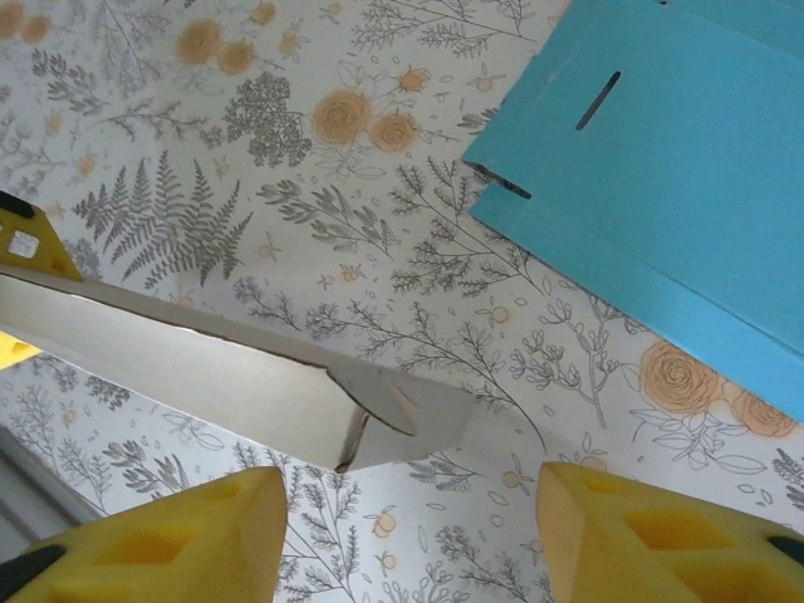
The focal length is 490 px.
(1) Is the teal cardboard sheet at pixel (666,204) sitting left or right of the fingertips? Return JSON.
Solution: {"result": "right"}
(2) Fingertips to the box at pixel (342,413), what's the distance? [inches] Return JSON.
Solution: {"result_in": 1.5}
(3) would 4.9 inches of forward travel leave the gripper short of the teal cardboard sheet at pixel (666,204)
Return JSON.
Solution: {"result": true}
